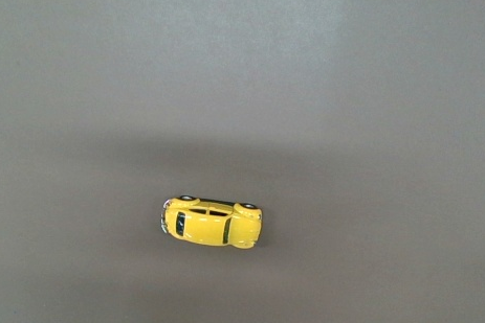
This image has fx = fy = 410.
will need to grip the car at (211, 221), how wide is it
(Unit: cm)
4.7 cm
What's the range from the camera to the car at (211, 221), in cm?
42.1 cm
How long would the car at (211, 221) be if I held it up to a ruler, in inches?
4.2 in
